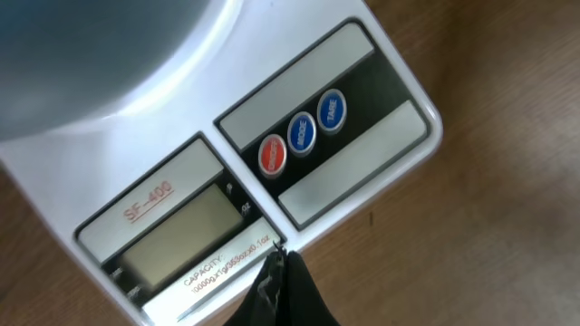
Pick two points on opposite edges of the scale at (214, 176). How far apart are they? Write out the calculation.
True size ≈ 15.4 cm
Edge pixels: (69, 254), (389, 41)
Size in the image = √((389 - 69)² + (254 - 41)²) = 384 px
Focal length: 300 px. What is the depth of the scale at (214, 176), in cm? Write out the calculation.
Depth = focal length · true size / size in the image = 300 · 15.4 / 384 = 12.0 cm
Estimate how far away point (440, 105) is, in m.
0.13
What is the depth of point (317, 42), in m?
0.11
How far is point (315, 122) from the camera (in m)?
0.12
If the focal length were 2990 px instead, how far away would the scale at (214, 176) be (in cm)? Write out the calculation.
Depth = focal length · true size / size in the image = 2990 · 15.4 / 384 = 119.9 cm
